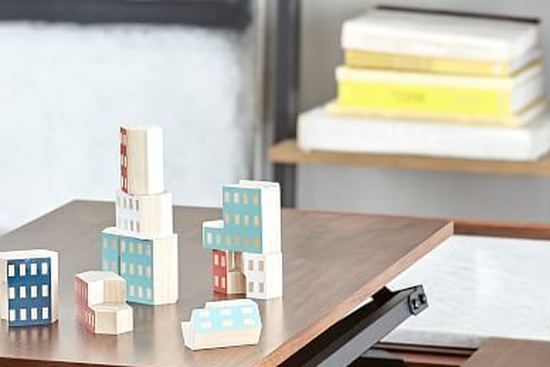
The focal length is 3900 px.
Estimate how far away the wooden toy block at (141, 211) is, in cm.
329.5
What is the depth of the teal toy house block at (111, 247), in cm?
333.4
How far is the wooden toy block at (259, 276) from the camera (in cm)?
332.9
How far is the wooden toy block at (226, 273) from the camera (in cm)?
334.5
